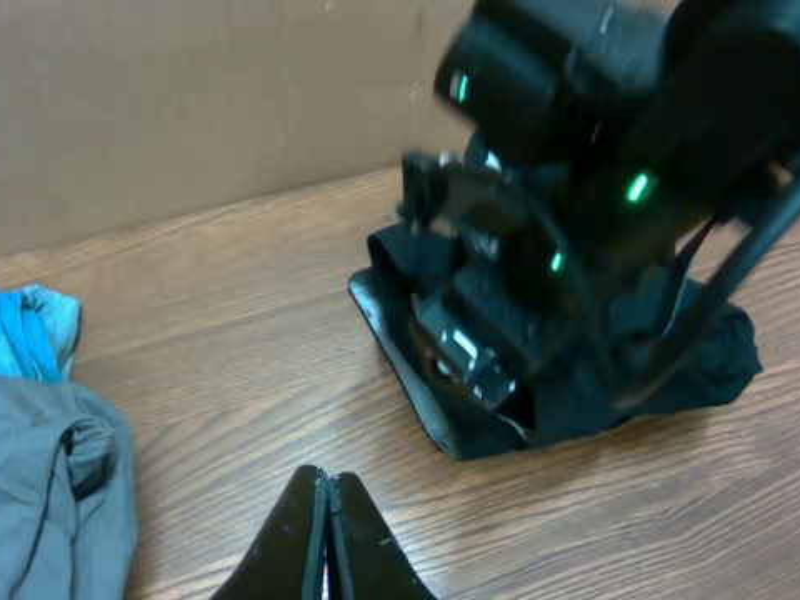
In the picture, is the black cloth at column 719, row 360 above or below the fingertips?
above

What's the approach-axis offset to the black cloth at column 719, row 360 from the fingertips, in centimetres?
26.7 centimetres

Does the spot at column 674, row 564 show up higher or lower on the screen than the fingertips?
lower

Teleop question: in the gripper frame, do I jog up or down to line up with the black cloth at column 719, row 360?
down

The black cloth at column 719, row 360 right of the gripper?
yes

